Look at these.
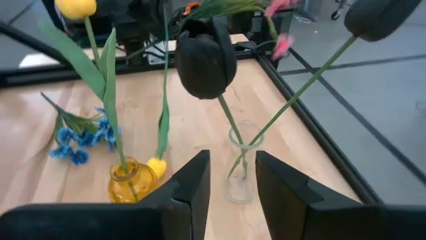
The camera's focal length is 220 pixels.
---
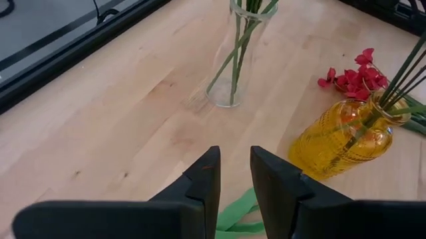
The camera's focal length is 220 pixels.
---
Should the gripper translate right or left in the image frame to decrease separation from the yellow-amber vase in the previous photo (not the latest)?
Left
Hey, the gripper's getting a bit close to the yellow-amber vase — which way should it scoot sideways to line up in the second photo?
Right
